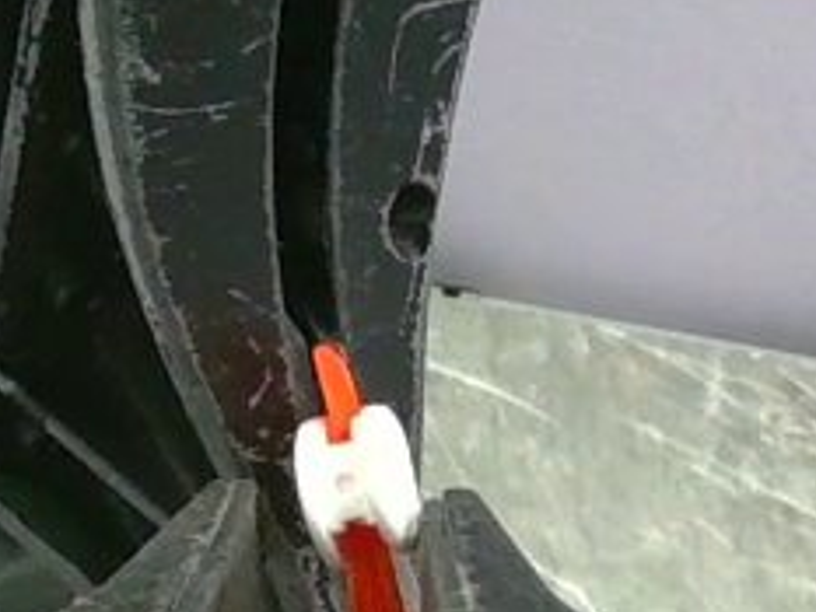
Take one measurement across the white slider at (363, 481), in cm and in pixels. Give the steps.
Actual size ~ 1.3 cm
Edges: (297, 498), (416, 469)
Size in pixels = sqrt((416 - 297)**2 + (498 - 469)**2) = 122 px
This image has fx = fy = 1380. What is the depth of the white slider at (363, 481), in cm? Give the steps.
Distance = focal length * actual size / size in pixels = 1380 * 1.3 / 122 = 14.7 cm
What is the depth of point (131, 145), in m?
0.14
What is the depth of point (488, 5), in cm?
59.1
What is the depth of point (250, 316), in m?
0.15
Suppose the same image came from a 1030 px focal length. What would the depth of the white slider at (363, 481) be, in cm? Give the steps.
Distance = focal length * actual size / size in pixels = 1030 * 1.3 / 122 = 11.0 cm
